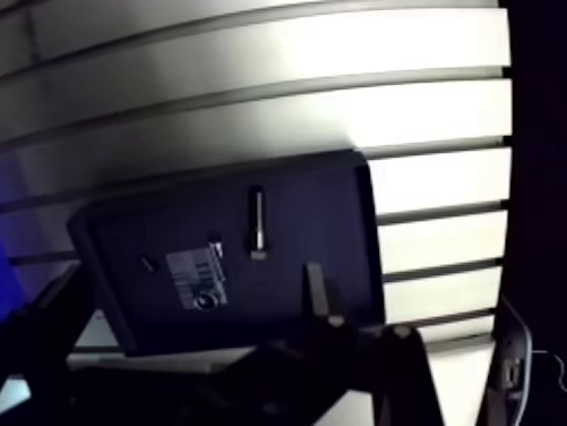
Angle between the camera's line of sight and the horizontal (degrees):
67 deg
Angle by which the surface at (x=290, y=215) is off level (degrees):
2 deg
